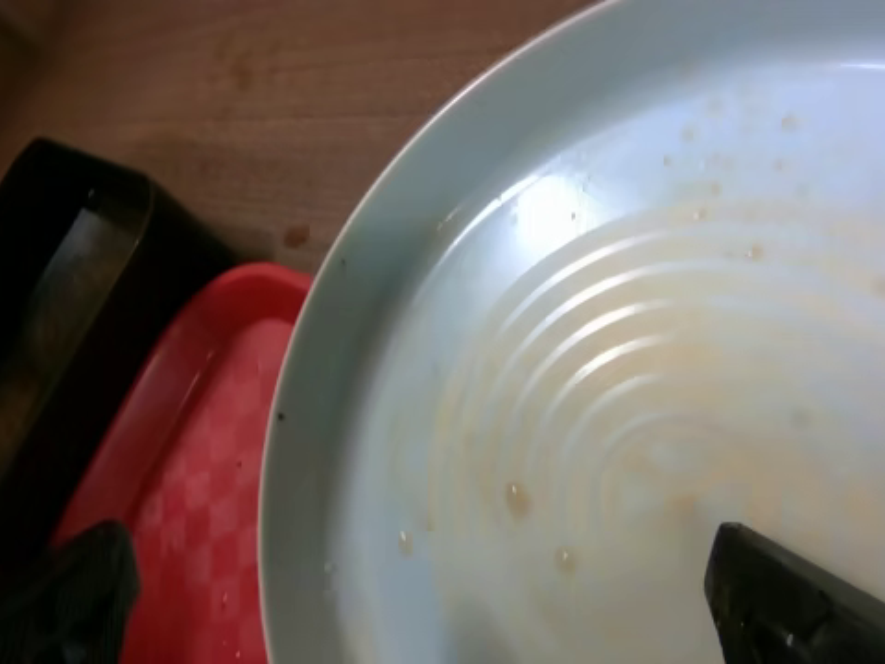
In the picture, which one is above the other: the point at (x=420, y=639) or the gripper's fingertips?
the gripper's fingertips
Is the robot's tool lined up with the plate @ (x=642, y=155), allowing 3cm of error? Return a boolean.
false
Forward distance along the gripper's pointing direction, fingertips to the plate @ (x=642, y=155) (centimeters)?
7.5cm
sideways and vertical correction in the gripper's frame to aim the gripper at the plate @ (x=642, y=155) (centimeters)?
5.2cm to the right; 5.0cm up
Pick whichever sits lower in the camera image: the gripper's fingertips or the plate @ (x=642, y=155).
the gripper's fingertips
